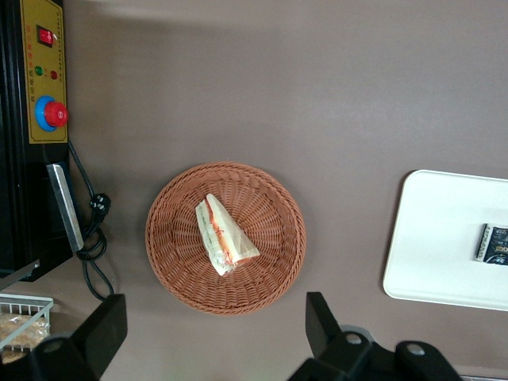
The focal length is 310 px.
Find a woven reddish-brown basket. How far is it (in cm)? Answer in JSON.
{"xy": [262, 206], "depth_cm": 58.3}
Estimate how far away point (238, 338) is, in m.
0.658
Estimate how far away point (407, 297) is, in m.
0.627
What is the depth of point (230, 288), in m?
0.613
